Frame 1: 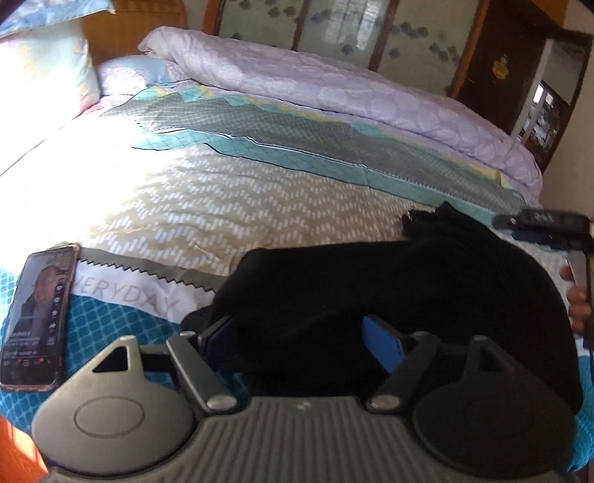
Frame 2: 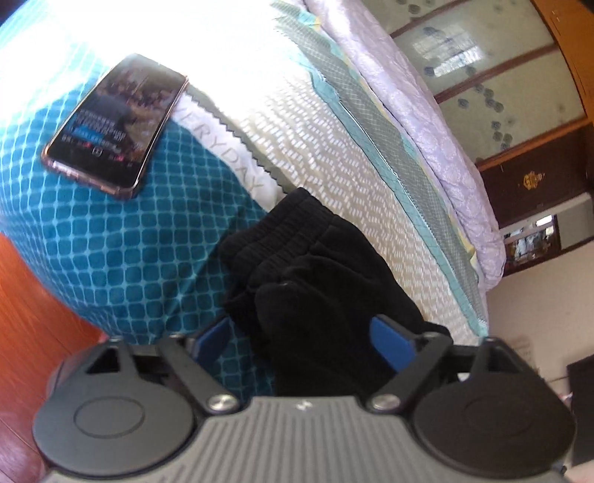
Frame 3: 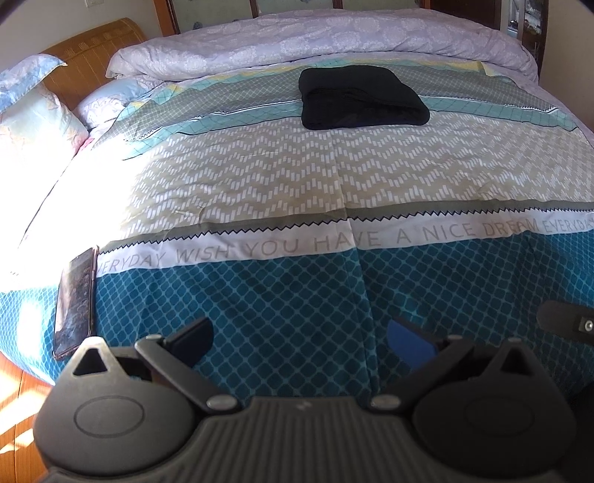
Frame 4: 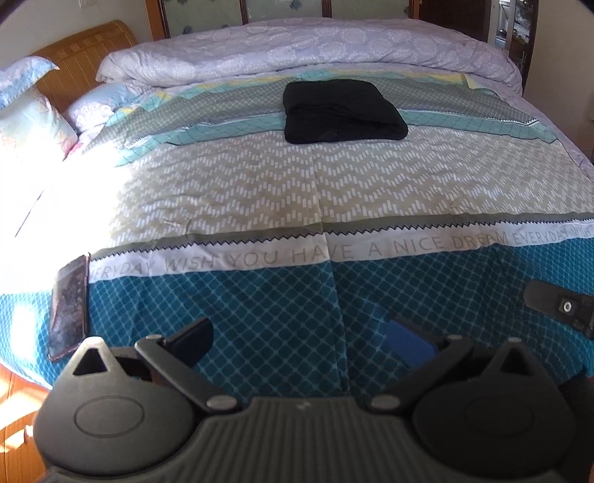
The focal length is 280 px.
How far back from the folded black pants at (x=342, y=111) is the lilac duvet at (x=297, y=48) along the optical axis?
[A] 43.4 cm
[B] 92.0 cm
[A]
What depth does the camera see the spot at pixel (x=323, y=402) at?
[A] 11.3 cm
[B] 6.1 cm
[B]
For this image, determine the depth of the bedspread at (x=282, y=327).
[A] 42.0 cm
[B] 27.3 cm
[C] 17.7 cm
[B]
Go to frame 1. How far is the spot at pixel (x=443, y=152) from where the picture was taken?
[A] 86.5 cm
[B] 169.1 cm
[A]
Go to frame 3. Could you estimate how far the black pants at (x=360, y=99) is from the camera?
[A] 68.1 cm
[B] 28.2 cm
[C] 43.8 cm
[C]
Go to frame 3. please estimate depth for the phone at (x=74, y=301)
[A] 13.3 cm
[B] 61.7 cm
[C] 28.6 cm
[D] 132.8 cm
[C]
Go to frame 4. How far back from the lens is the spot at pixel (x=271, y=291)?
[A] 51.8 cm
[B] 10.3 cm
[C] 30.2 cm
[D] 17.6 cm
[C]
